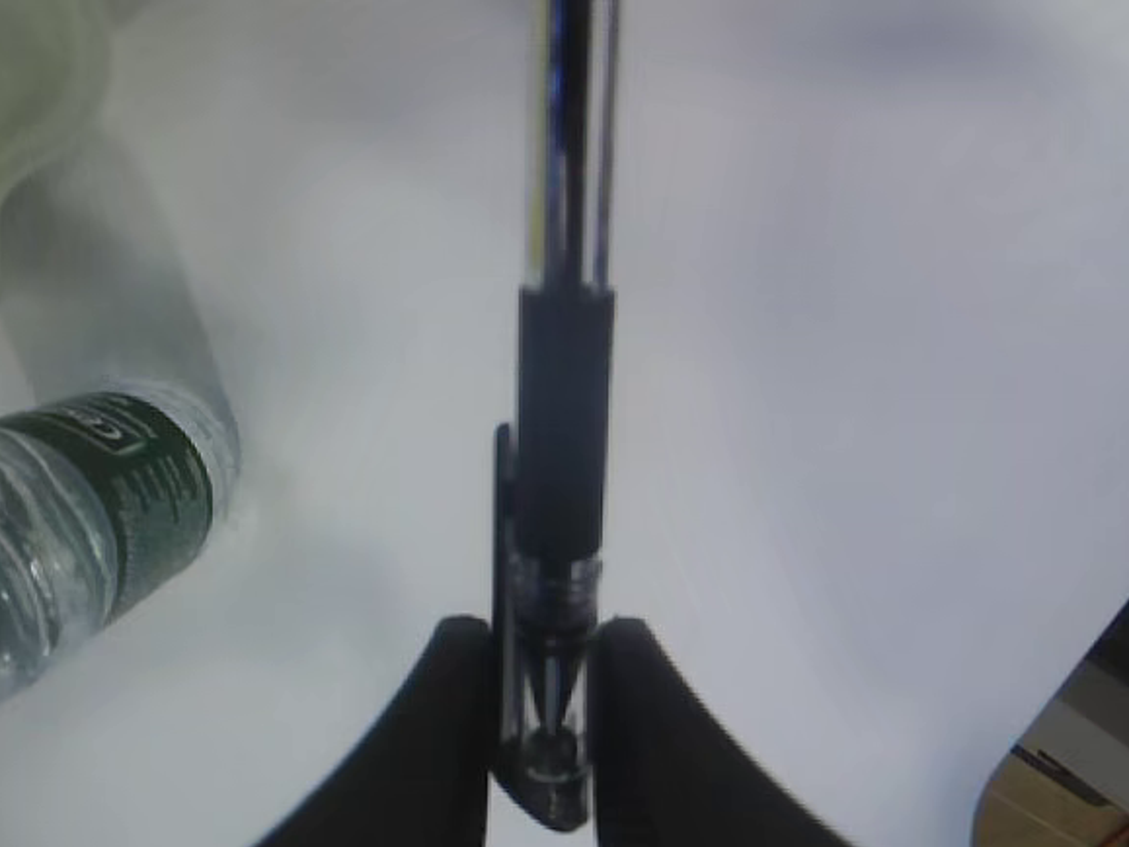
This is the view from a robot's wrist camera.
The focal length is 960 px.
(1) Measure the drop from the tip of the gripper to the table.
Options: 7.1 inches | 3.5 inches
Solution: 7.1 inches
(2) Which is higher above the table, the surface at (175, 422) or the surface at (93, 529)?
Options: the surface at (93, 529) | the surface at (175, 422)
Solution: the surface at (93, 529)
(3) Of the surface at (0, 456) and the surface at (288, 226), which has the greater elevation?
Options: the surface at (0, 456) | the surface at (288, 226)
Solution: the surface at (0, 456)
